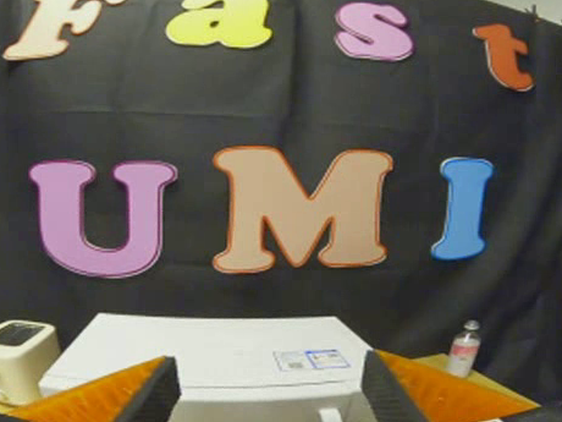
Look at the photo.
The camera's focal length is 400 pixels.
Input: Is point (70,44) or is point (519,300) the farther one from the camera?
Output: Point (519,300)
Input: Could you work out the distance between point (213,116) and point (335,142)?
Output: 20.3 cm
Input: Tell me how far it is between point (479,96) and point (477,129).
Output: 7.7 cm
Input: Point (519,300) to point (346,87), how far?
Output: 60.7 cm
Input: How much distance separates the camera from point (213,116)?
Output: 60.5 cm
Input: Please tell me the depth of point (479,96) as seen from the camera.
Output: 65.5 cm
